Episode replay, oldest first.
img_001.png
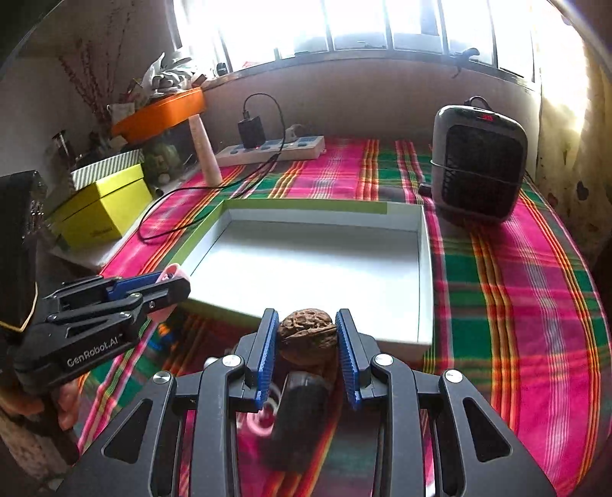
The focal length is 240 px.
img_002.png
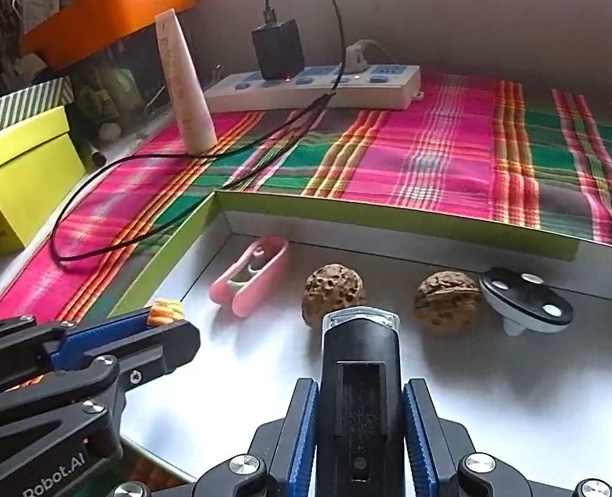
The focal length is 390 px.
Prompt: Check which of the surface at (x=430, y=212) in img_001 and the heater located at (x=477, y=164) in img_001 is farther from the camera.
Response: surface at (x=430, y=212) in img_001

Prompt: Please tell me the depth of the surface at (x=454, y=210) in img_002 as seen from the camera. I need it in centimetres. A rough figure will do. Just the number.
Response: 23

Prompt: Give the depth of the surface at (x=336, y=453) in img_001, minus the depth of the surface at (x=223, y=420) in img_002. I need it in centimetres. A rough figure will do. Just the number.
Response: -5

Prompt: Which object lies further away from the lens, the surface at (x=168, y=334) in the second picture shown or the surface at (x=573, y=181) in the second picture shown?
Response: surface at (x=573, y=181) in the second picture shown

